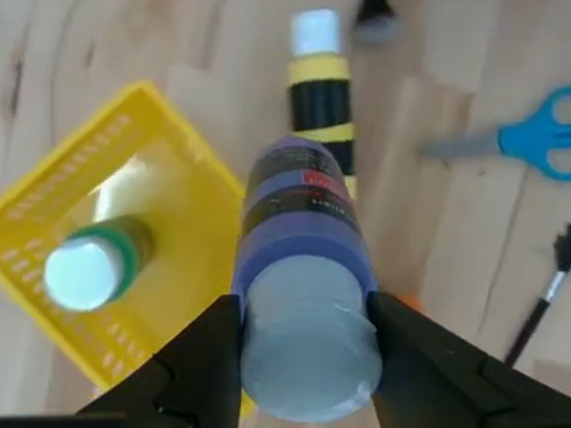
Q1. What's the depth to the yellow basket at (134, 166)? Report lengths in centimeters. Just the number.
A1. 28.0

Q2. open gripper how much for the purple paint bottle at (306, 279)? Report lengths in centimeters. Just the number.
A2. 3.0

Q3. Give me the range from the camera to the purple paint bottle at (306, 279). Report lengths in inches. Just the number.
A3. 3.8

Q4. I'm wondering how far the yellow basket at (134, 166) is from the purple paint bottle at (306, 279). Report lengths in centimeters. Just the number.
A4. 20.6

